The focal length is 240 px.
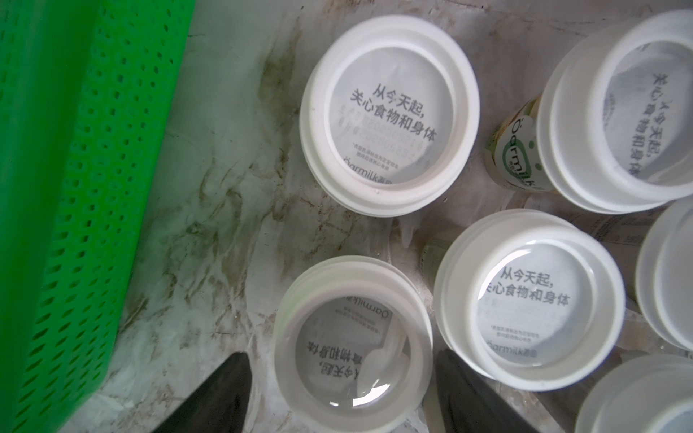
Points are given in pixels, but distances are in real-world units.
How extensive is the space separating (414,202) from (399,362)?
0.204ft

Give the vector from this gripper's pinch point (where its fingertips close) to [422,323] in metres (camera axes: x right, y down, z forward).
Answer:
(0.033, -0.012, 0.006)

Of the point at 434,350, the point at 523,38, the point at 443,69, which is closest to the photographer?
the point at 443,69

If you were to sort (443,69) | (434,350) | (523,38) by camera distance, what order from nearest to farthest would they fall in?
(443,69) < (434,350) < (523,38)

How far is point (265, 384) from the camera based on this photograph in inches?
7.00

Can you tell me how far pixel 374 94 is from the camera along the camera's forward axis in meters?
0.09

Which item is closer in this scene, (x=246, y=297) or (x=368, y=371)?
(x=368, y=371)

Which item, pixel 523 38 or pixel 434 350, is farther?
pixel 523 38

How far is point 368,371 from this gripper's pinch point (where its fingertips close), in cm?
1.5

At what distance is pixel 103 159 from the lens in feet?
0.37

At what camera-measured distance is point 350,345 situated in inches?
4.02

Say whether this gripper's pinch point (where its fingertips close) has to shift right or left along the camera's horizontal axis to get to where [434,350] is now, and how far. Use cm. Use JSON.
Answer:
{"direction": "right", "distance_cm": 4.2}

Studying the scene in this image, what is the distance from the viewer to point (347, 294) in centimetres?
9.9

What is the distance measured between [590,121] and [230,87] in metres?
0.19

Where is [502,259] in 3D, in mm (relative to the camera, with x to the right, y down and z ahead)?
(63, 12, 95)

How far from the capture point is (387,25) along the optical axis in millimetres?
85

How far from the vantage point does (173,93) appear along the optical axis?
158mm

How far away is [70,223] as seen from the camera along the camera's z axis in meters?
0.10

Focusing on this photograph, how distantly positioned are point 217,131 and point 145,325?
0.14 metres

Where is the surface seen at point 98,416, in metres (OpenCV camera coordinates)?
(-0.181, 0.133, 0.179)

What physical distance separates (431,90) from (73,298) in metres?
0.19

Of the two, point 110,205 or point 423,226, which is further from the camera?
point 423,226

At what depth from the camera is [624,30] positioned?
0.296 feet

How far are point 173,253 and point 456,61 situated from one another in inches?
7.68

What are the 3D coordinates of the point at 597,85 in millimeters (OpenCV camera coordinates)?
(93, -48, 89)

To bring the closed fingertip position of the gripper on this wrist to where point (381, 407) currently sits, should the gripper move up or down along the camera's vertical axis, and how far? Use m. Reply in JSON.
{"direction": "down", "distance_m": 0.022}

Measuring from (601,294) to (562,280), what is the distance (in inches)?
0.67
